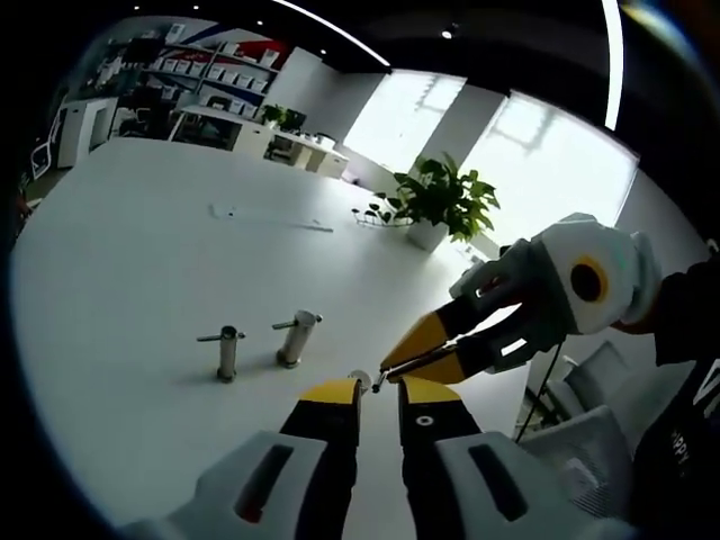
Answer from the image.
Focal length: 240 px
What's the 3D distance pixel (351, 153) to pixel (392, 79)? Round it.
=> 6ft
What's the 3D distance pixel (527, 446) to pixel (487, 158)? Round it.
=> 9ft
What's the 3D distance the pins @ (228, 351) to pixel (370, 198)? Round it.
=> 4ft
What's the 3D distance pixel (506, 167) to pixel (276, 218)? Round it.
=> 9ft
